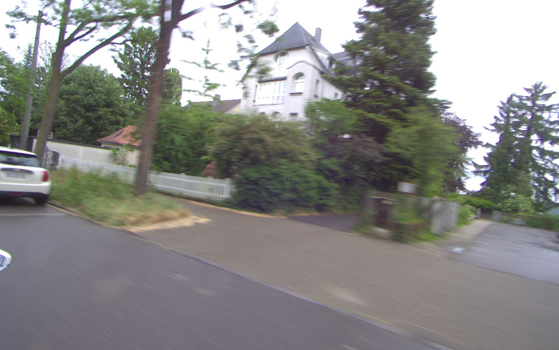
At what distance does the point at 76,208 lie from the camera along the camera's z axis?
791 cm

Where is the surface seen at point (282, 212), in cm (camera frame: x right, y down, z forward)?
(5, 102, 1035)

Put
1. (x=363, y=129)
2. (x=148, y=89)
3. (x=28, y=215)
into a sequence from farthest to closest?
(x=363, y=129), (x=148, y=89), (x=28, y=215)

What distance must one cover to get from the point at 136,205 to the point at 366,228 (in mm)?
6729

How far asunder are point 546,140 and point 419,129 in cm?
4155

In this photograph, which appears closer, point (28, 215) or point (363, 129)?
point (28, 215)

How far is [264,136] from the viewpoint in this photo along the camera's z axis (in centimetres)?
1017

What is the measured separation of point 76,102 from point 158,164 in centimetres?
2466

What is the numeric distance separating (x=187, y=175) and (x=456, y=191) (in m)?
49.2

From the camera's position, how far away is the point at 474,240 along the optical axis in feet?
39.0

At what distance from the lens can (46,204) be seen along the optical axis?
27.2ft

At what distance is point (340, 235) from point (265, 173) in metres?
3.43

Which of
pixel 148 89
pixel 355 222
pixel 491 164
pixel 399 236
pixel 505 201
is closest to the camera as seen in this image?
pixel 148 89

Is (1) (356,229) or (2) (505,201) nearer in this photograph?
(1) (356,229)

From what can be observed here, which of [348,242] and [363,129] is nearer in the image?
[348,242]

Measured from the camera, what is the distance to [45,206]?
26.4 feet

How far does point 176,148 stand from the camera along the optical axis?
522 inches

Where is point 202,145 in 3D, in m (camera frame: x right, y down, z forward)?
(-3.83, -1.76, 14.12)

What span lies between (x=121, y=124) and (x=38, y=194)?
1243 inches

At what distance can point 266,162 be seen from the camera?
10.4 m

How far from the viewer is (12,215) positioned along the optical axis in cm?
654

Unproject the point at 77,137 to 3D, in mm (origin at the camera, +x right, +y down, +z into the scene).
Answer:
(-22534, -4861, 31768)

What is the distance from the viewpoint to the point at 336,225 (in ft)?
31.4
